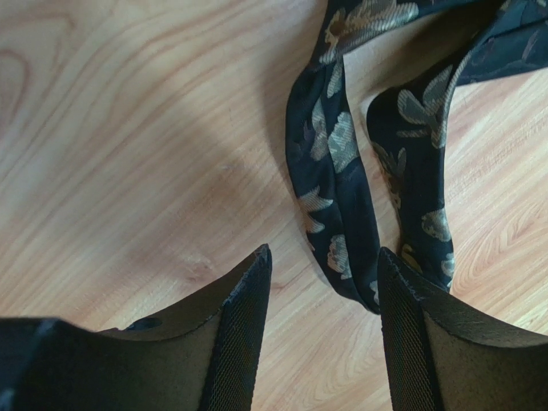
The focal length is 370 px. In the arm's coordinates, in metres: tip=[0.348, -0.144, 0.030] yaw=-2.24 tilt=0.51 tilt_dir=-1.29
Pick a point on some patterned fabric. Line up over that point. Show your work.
Patterned fabric: at (539, 33)
Spot straight below the gripper: (311, 234)
Offset right in the picture: about 0.099 m
Offset up in the picture: about 0.082 m
Picture right, in the arm's axes = (cos(yaw), sin(yaw)) = (cos(-2.24), sin(-2.24)) = (-0.620, -0.784)
Picture up, in the arm's axes = (-sin(yaw), cos(yaw)) = (0.784, -0.620)
Move = offset right * picture right + offset up * picture up = 0.099 * (-0.620, -0.784) + 0.082 * (0.784, -0.620) = (0.003, -0.128) m
Target = tip + move = (0.348, -0.144) + (0.003, -0.128) = (0.351, -0.272) m
Length of the move = sqrt(0.003^2 + (-0.128)^2) = 0.128 m
Lined up before moving (within 0.02 m)? 0.128 >= 0.02, so no
